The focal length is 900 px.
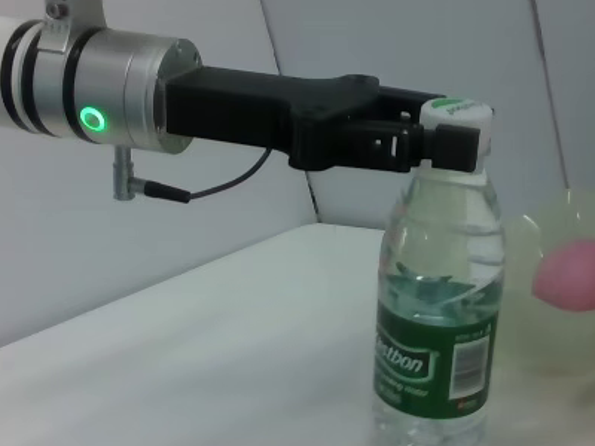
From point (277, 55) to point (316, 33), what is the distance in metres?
0.09

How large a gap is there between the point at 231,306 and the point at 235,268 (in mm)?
135

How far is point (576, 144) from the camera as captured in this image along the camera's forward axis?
68.6cm

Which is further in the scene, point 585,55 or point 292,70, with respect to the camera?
point 292,70

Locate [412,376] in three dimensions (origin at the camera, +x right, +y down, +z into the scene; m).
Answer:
(0.057, 0.076, 0.441)

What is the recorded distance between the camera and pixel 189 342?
750mm

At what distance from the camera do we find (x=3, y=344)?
901 mm

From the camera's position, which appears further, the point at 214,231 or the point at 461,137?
the point at 214,231

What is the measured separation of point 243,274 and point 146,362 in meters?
0.21

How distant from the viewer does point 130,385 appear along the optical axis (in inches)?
27.01

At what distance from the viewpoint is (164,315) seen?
2.781ft

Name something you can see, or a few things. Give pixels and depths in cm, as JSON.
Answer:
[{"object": "pink peach", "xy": [582, 277], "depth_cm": 51.6}]

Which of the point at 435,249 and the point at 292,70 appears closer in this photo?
the point at 435,249

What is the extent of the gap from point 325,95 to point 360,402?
0.22 meters

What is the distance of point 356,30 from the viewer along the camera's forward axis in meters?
0.87

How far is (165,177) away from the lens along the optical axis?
97.1 cm

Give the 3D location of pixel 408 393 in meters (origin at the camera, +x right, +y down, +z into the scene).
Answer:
(0.055, 0.085, 0.445)

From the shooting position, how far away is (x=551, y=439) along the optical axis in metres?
0.45
